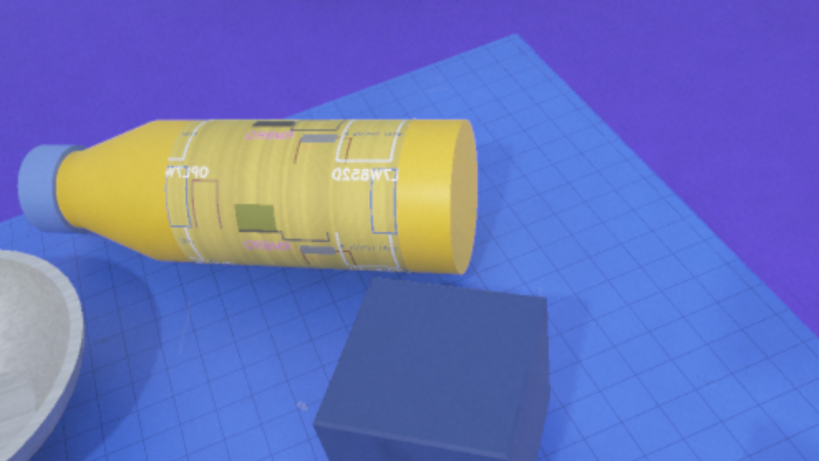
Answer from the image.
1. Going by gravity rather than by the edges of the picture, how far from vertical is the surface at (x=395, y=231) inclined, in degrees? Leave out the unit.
17
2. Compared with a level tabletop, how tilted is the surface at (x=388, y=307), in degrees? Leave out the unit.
0
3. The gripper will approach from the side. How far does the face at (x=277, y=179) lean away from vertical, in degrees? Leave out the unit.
53
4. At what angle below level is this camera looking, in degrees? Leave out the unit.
44
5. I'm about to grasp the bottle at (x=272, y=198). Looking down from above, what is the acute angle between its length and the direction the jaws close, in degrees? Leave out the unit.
12
